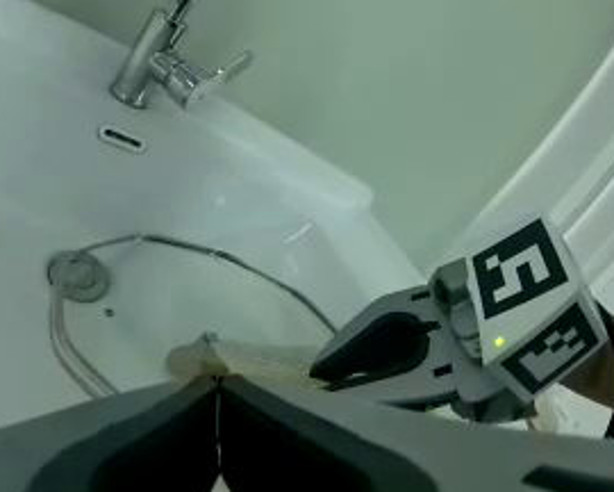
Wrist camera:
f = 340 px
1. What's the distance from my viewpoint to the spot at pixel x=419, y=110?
851 mm
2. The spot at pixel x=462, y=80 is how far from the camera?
852 mm
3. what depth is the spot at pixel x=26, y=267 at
257 mm
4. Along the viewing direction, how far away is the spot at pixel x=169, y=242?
418 mm
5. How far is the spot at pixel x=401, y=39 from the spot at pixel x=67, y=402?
834 mm
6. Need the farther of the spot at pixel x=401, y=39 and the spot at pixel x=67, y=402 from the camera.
The spot at pixel x=401, y=39
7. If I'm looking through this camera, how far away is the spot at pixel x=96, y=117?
290 mm
